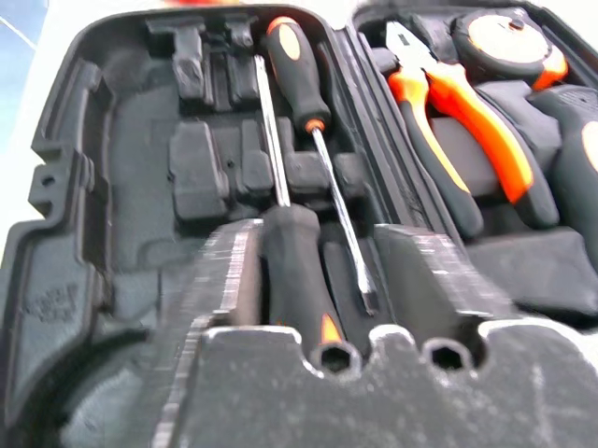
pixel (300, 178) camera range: 15.6 centimeters
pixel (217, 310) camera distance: 6.9 centimeters
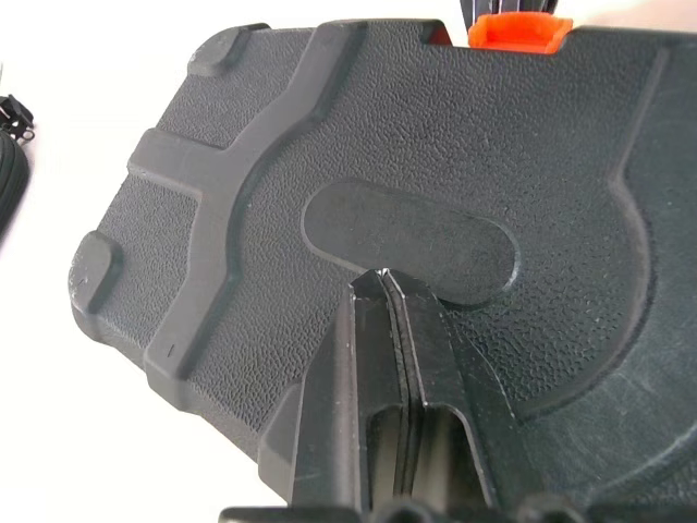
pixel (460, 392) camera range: 6.1 centimeters
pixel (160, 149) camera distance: 17.2 centimeters
